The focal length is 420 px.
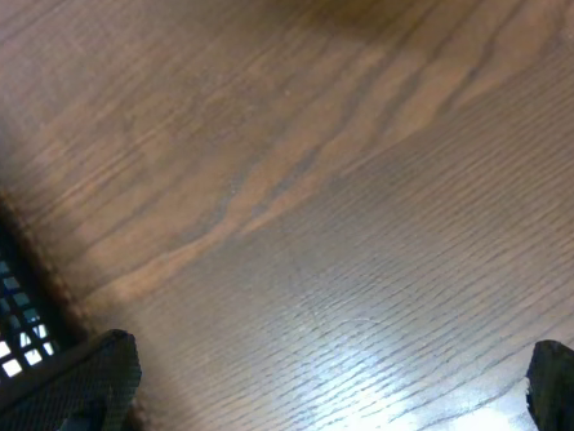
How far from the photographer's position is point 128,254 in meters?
0.291

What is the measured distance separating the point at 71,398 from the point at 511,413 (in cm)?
25.5

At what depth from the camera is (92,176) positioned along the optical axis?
0.292 m

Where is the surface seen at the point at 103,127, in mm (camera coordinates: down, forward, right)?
(-58, 286, -119)

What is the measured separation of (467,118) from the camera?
0.231m

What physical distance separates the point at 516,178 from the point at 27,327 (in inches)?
12.17

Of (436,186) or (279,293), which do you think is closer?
(436,186)

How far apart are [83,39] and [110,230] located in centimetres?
12.5

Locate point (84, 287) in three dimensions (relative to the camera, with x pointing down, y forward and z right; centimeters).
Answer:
(4.9, 30.2, -13.8)

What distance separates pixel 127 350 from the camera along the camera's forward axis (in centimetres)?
10.0

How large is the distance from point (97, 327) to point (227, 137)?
16.1 cm

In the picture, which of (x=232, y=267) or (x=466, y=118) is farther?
(x=232, y=267)

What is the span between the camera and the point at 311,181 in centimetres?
25.7

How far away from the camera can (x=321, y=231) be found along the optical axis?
0.258m

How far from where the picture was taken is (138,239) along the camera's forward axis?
0.946ft

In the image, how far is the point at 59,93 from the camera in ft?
0.956

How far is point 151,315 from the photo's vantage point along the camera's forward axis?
29.2 centimetres

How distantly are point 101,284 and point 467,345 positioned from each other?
24.3cm

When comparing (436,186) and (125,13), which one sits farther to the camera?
(125,13)

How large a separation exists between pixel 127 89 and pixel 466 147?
215mm

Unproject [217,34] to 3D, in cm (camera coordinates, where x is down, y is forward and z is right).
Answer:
(-11.1, 26.2, -4.2)
